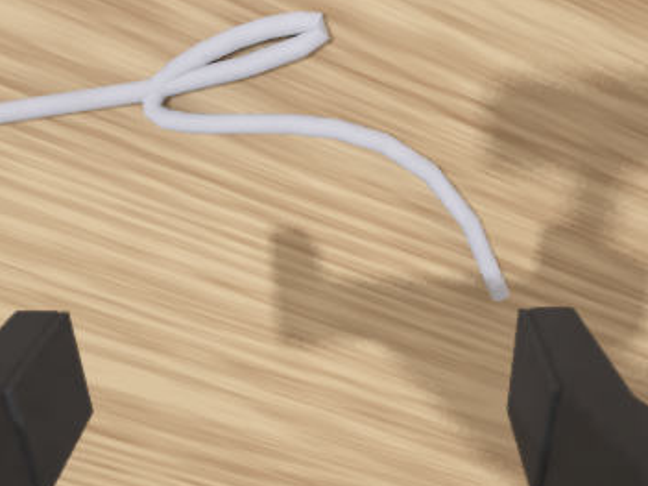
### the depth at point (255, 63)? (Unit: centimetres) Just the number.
19.4

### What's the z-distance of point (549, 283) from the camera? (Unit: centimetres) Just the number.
23.0

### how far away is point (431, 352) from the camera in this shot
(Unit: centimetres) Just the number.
24.3

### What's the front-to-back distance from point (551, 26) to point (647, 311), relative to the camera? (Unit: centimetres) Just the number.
4.0

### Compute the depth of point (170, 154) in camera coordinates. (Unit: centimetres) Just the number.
21.3

